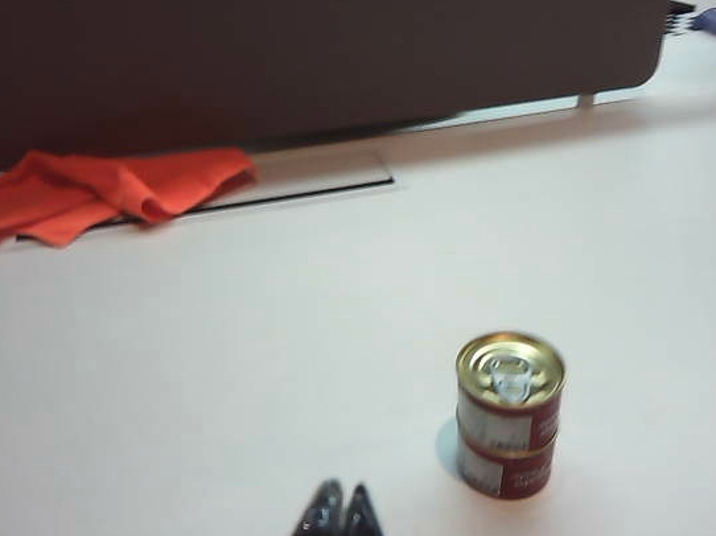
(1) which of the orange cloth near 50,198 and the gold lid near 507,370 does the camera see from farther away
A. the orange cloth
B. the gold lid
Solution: A.
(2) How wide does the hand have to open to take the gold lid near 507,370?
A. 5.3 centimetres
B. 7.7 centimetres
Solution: A.
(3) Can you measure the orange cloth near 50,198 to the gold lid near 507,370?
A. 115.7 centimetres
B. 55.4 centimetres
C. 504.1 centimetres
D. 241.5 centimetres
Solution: B.
